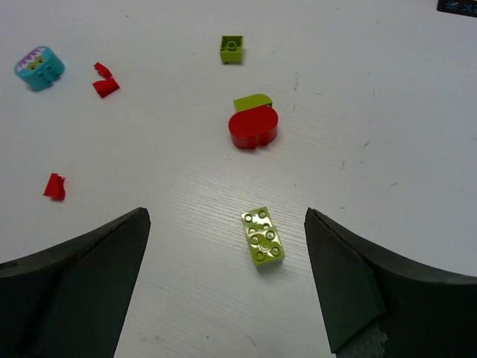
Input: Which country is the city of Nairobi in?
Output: Nairobi is in Kenya.
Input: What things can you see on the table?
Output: There are toy bricks and small pieces in lime green, red and light blue on a pale surface.
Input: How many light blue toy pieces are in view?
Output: Just one
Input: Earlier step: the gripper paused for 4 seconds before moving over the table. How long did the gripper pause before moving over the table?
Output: It paused for 4 seconds.
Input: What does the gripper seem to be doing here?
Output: It seems to be getting ready to pick up a toy brick from the table.
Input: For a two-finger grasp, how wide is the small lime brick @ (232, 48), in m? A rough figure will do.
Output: 0.03
